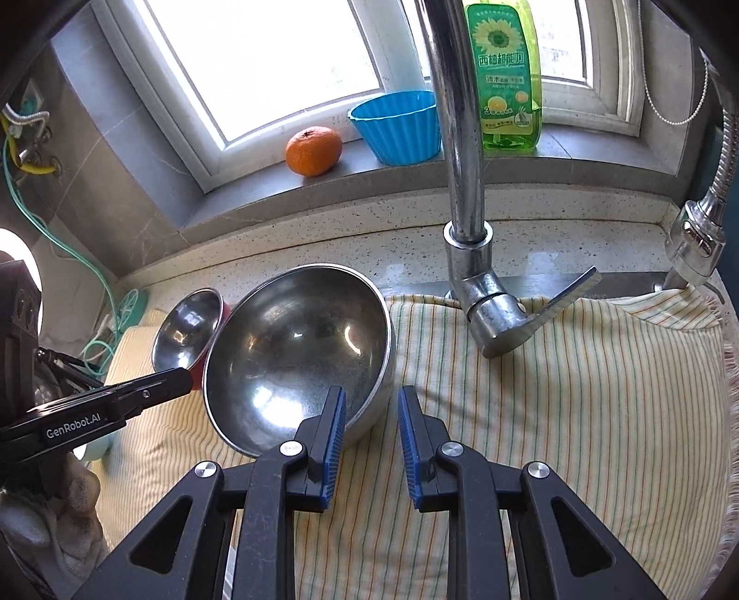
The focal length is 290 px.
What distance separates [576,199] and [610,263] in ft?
0.291

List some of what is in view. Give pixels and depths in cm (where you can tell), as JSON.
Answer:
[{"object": "smaller steel bowl", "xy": [187, 330], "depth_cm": 28.0}, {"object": "large steel bowl", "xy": [296, 351], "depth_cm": 20.6}, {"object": "green soap bottle", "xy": [504, 74]}, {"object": "blue cup", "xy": [397, 127], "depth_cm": 23.6}, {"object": "chrome faucet", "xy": [462, 162], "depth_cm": 13.2}]

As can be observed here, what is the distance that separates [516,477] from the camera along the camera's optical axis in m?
0.064

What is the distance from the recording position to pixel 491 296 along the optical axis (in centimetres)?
18.7

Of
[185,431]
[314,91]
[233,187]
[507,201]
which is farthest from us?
[233,187]

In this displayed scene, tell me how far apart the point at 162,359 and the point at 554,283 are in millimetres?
422

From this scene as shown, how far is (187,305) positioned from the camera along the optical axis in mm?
276

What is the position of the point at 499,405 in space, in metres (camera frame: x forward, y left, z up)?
(0.184, -0.091, -0.060)

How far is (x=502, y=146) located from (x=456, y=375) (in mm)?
265

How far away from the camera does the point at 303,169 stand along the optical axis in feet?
1.013

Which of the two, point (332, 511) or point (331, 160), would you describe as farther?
point (331, 160)

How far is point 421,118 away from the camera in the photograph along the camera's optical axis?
227 millimetres

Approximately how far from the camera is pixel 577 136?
0.251 meters

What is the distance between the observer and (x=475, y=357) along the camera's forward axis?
0.684 ft

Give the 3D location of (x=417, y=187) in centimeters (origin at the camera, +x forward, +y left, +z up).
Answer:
(30.9, -5.4, 15.8)

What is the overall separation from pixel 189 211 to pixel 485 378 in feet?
1.718

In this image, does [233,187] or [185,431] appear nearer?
[185,431]

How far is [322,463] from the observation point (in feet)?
0.237
